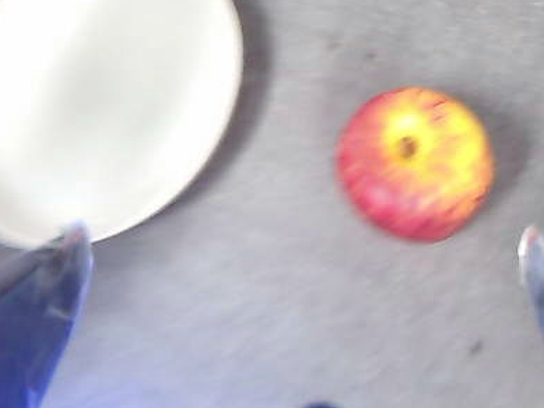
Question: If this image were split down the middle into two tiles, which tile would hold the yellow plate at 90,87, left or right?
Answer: left

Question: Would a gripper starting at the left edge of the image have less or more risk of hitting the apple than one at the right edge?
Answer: less

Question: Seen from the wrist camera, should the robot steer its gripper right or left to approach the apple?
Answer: right

